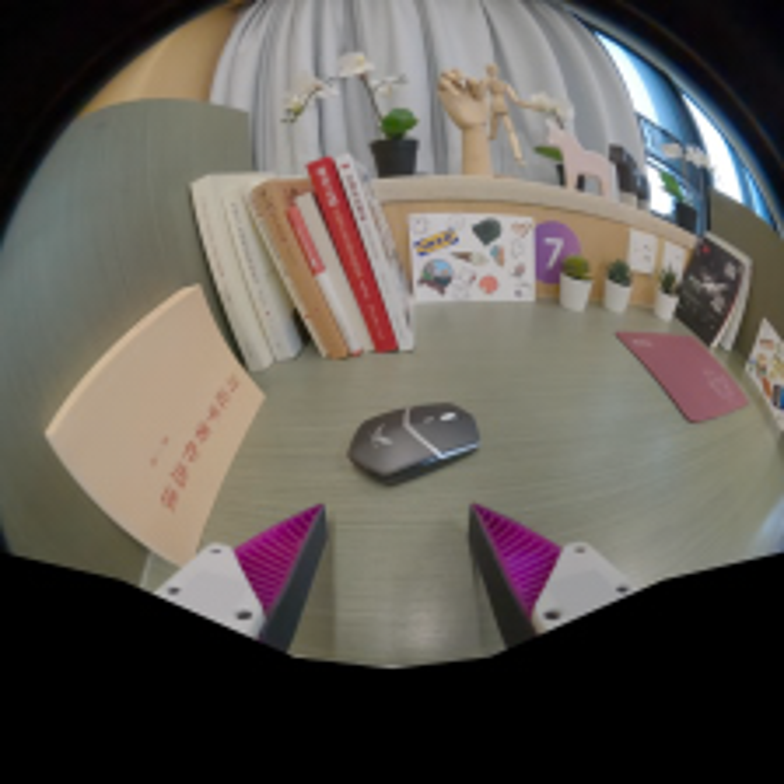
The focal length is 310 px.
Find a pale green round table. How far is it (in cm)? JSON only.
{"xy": [526, 449], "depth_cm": 24.0}
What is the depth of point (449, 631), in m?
0.135
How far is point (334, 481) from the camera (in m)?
0.236
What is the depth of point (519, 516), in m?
0.192
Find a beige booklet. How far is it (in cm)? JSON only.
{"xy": [159, 414], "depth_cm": 18.8}
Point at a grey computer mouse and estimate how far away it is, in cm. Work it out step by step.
Location: (414, 439)
Endpoints: (353, 460), (472, 421)
Apparent span = √((472 - 353)² + (460 - 421)²) = 125 px
Real span ≈ 10.0 cm
Depth = focal length · real span / apparent span = 310 · 10.0 / 125 = 24.8 cm
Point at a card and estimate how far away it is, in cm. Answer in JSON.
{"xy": [474, 253], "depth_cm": 45.0}
